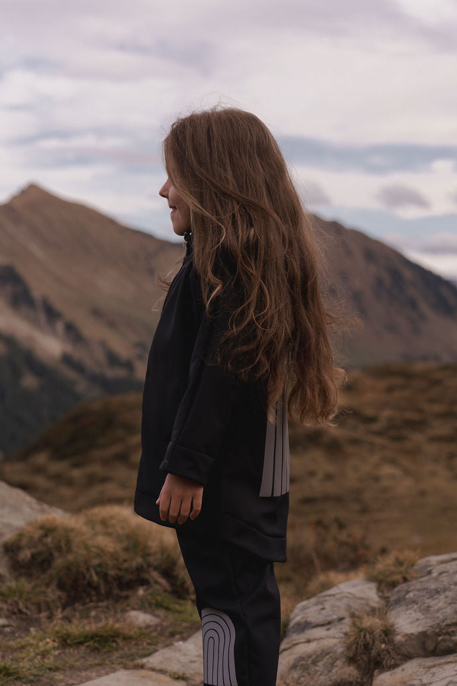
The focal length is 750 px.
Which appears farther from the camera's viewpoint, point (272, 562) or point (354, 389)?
point (354, 389)

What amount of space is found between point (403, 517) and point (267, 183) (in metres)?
16.1

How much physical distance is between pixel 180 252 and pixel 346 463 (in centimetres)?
2005

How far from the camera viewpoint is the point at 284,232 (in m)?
3.57

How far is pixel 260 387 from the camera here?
3.50 metres

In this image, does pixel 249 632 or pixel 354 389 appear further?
pixel 354 389

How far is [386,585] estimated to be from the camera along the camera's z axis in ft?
20.2

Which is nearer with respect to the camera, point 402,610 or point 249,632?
point 249,632

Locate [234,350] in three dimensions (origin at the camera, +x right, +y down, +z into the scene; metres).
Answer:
(0.03, 0.03, 3.29)

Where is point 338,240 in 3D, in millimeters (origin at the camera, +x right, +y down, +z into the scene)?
(608, -565, 4125)

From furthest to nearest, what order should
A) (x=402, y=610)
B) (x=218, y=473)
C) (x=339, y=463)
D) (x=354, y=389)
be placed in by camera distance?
(x=354, y=389)
(x=339, y=463)
(x=402, y=610)
(x=218, y=473)

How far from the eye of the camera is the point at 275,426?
3.63 metres

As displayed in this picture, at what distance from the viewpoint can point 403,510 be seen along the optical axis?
1897cm

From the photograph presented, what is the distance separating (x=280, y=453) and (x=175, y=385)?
2.04 feet

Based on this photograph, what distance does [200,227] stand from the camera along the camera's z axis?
11.5 ft

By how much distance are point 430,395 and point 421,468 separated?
23.2 feet

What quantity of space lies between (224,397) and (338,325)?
88 centimetres

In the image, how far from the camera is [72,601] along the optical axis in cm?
684

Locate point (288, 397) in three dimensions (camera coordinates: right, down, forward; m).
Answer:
(0.30, 0.28, 3.78)

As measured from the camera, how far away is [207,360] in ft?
10.9

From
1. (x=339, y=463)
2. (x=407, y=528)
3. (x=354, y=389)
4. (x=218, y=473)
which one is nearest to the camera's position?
(x=218, y=473)

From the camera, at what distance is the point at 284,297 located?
3.49 meters

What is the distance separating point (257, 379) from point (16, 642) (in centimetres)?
365
